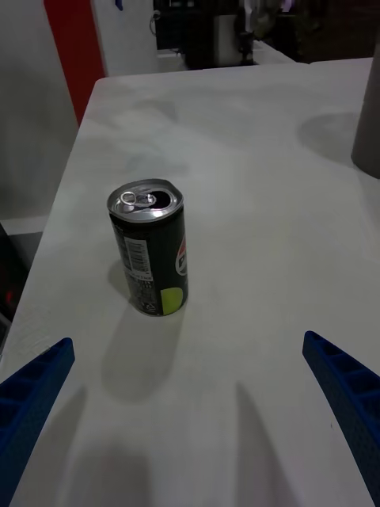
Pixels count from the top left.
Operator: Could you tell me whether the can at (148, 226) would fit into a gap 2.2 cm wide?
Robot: no
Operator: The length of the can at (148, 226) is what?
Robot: 10.9 cm
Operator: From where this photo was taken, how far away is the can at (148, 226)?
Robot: 19.7 cm
